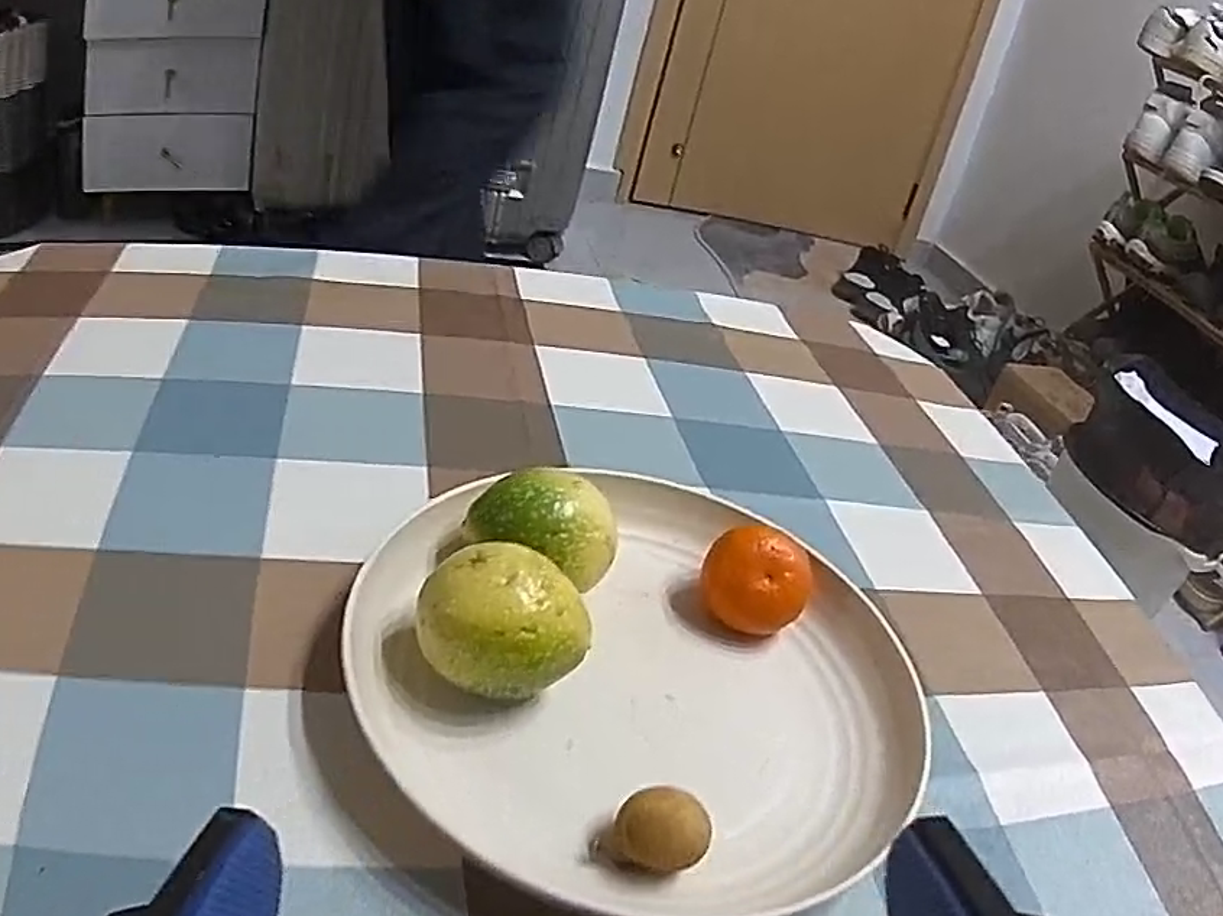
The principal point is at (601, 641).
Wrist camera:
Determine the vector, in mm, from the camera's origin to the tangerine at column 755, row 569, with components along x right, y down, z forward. (63, -3, 321)
